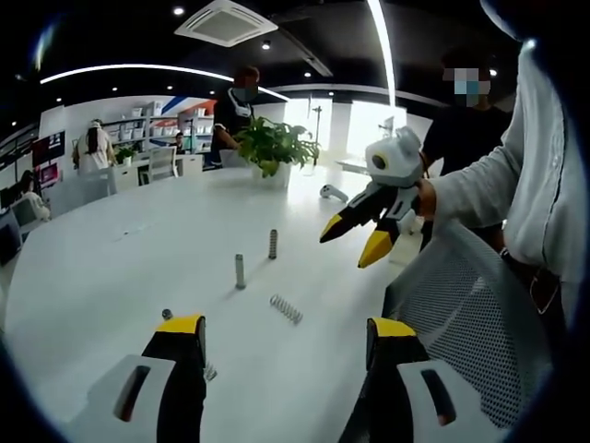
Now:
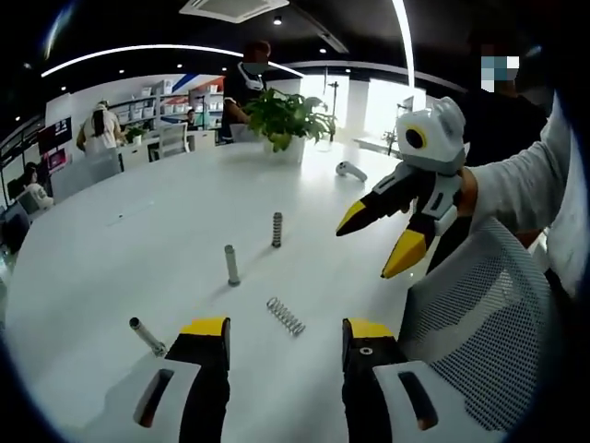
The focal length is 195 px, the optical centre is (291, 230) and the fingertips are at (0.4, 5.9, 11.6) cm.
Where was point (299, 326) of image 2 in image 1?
[298, 315]
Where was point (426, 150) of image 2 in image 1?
[388, 170]
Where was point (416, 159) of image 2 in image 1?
[381, 177]
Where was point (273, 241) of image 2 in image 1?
[269, 254]
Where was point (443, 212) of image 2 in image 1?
[403, 215]
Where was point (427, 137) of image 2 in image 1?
[388, 159]
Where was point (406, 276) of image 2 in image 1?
[384, 276]
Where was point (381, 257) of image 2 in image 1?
[358, 254]
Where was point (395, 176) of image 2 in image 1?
[365, 193]
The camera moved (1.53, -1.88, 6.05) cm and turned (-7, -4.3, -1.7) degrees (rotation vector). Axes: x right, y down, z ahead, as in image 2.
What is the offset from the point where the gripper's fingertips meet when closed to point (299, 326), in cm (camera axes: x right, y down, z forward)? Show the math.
Match in image 1: (298, 315)
Lens distortion: small
Corrected for the turn = (298, 315) rotated by (7, 4.3, 1.7) degrees = (310, 289)
Parallax in y = 289 - 326 = -37 px
Pixels from centre = 289 - 230 = 59 px
Depth = (focal length * move down - pixels from centre * move ahead) / parallax = (195 * (-1.88) - 59 * 6.05) / (-37) = (-366.6 - 356.95) / (-37) = -723.55 / (-37) = 19.6 cm
Right of the camera ~ 0.8 cm
Down from the camera ~ 10.5 cm
Offset = (right, down, depth) - fingertips = (0.8, 10.5, 19.6) - (0.4, 5.9, 11.6) = (0.4, 4.6, 8.0) cm
If I closed now, would that point be between the fingertips? no
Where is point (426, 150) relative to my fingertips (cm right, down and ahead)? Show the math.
Match in image 1: (388, 170)
Lens distortion: too large to triangulate
Estimated depth ~ 15.5 cm
Right of the camera ~ 14.0 cm
Down from the camera ~ -8.2 cm
Offset = (right, down, depth) - fingertips = (14.0, -8.2, 15.5) - (0.4, 5.9, 11.6) = (13.6, -14.1, 3.9) cm
If I closed now, would that point be between the fingertips? no
